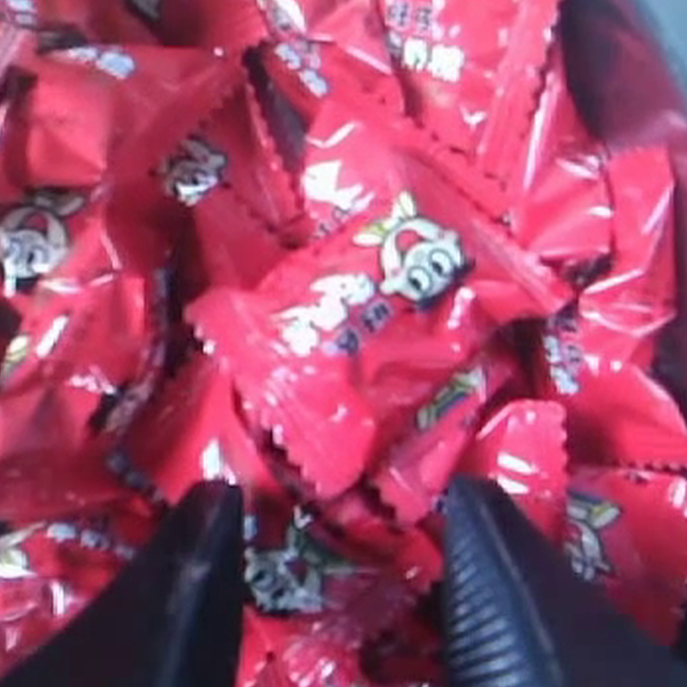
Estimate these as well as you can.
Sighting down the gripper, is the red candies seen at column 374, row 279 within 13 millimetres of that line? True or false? false
